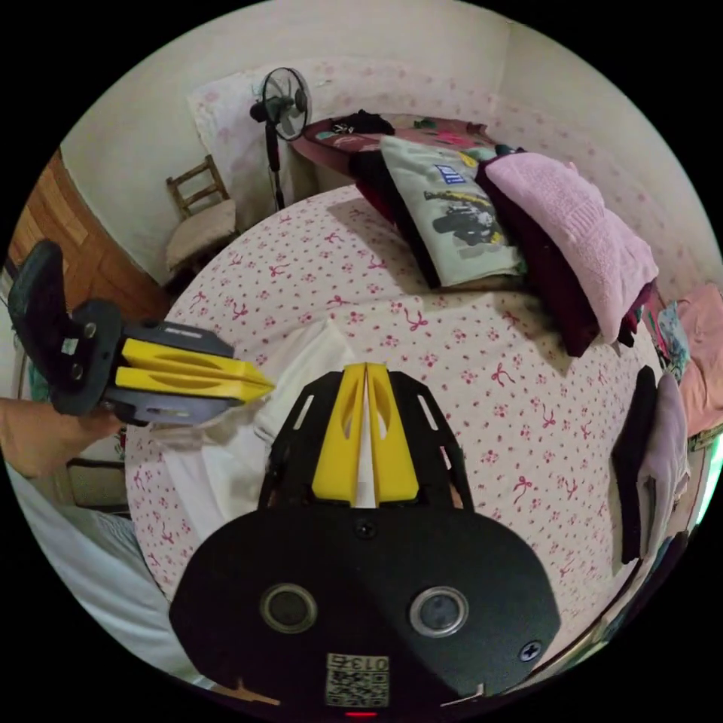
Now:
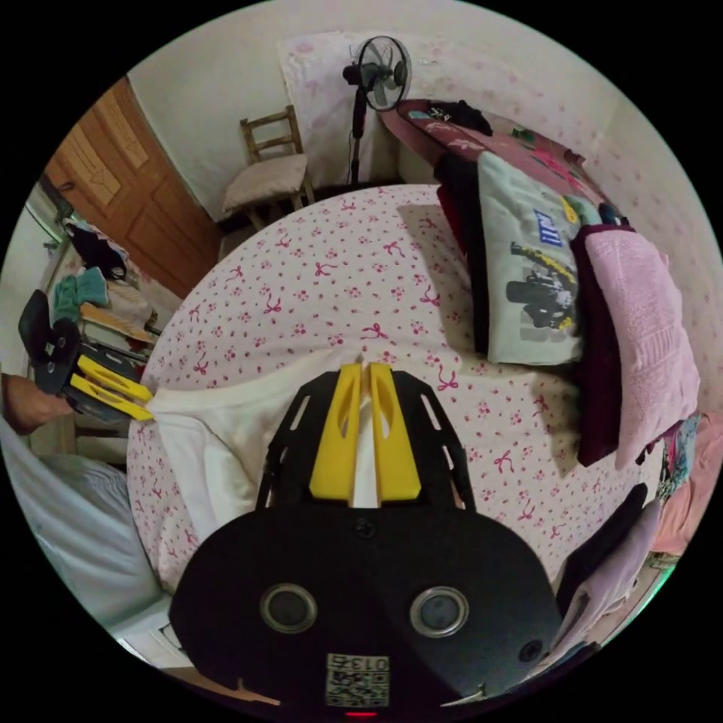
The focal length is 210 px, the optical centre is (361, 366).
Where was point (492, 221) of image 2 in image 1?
[403, 184]
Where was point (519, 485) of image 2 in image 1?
[526, 393]
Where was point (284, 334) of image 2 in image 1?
[256, 329]
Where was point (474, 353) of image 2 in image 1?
[430, 291]
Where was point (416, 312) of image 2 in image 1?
[368, 277]
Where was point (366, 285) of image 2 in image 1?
[318, 270]
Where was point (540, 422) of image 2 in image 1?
[517, 332]
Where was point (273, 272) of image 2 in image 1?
[233, 285]
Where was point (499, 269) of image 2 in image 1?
[422, 214]
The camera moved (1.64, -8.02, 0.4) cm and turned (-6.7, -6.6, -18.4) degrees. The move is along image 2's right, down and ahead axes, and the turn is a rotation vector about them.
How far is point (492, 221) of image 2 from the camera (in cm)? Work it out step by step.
Same point in image 1: (403, 184)
Lens distortion: too large to triangulate
Estimated depth ≈ 18.6 cm
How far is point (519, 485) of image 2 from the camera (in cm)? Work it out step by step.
Same point in image 1: (526, 393)
Lens distortion: too large to triangulate
Estimated depth ≈ 21.7 cm
